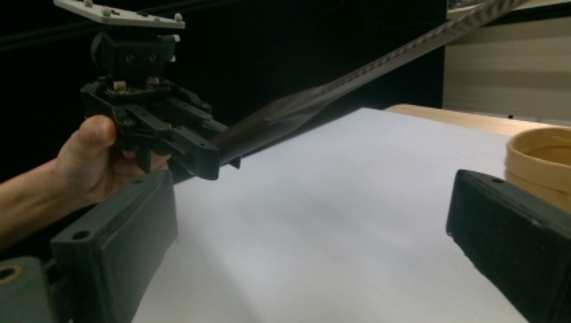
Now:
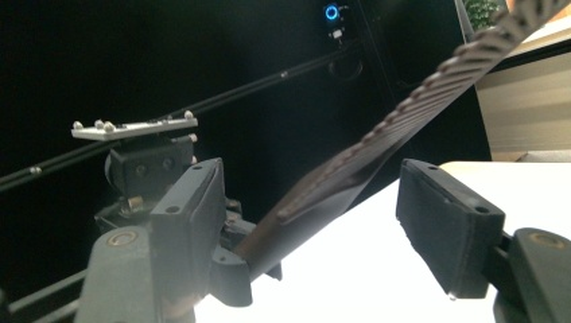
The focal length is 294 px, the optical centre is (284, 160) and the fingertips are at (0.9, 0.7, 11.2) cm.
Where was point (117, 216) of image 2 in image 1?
[103, 93]
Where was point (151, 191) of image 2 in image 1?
[135, 79]
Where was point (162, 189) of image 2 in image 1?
[143, 78]
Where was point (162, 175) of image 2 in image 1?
[147, 67]
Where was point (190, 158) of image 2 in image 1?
[171, 56]
